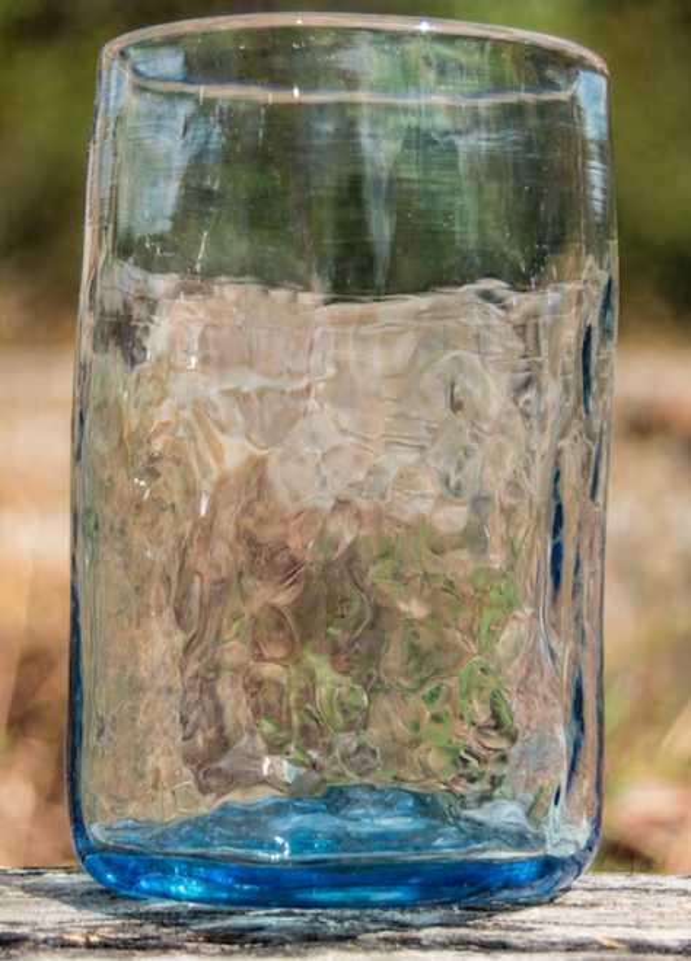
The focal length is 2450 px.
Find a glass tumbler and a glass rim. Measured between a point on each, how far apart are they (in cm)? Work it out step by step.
Glass tumbler: pixel (338, 465), depth ≈ 34.7 cm
Glass rim: pixel (346, 25), depth ≈ 34.6 cm
Difference in the image plane ≈ 6.2 cm
Depth difference = 34.7 − 34.6 = 0.1 cm
Total distance = √(difference in the image plane² + depth difference²) = √(6.2² + 0.1²) = 6.2 cm
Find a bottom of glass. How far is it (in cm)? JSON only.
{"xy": [333, 852], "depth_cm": 34.1}
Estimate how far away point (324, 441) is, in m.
0.345
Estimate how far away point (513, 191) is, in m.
0.348
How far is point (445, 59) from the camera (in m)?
0.346
